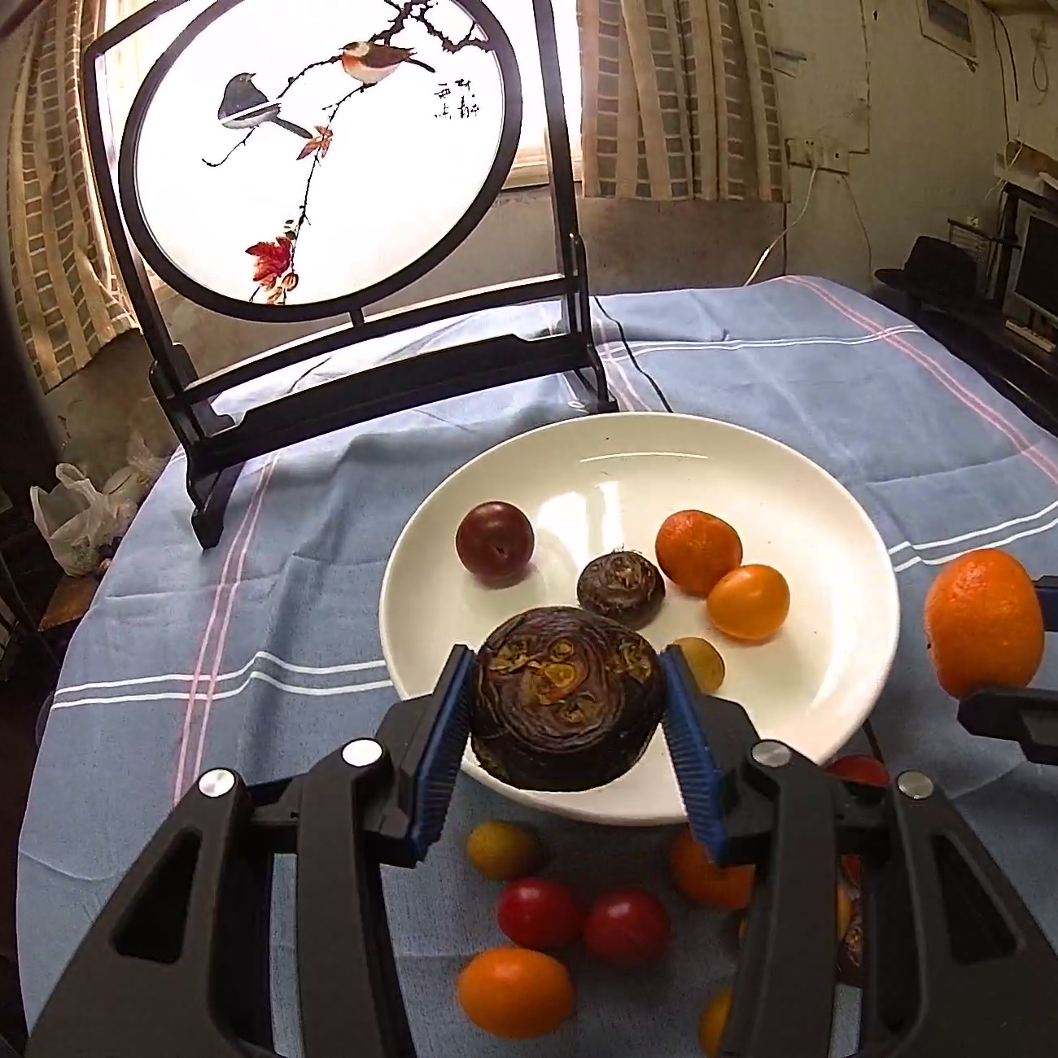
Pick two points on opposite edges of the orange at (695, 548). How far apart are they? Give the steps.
Physical size: about 3.9 cm
Edges: (668, 576), (723, 521)
Size in pixels = sqrt((723 - 668)^2 + (576 - 521)^2) = 78 px
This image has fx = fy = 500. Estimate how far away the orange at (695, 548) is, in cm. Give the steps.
Depth = focal length * physical size / size in pixels = 500 * 3.9 / 78 = 25.0 cm
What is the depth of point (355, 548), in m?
0.308
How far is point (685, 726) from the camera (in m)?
0.090
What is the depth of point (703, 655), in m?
0.196
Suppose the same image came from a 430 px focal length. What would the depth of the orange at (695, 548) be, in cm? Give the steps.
Depth = focal length * physical size / size in pixels = 430 * 3.9 / 78 = 21.5 cm
